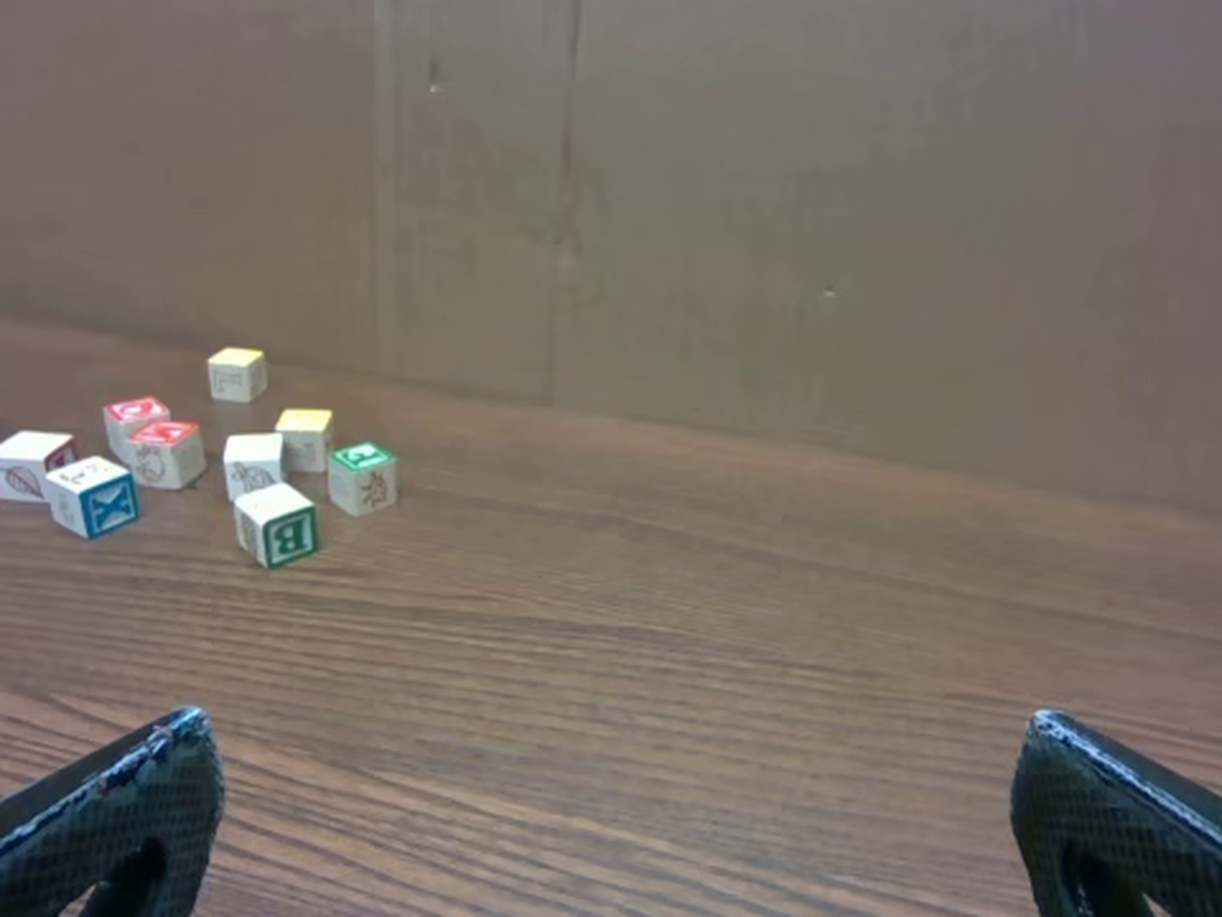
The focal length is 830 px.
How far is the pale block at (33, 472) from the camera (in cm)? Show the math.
Actual span ≈ 3.9 cm
Edge pixels: (33, 431), (33, 500)
Span in pixels = 500 - 431 = 69 px
Depth = focal length · actual span / span in pixels = 830 · 3.9 / 69 = 46.9 cm
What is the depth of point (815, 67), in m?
0.520
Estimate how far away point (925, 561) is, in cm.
48.5
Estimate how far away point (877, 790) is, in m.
0.327
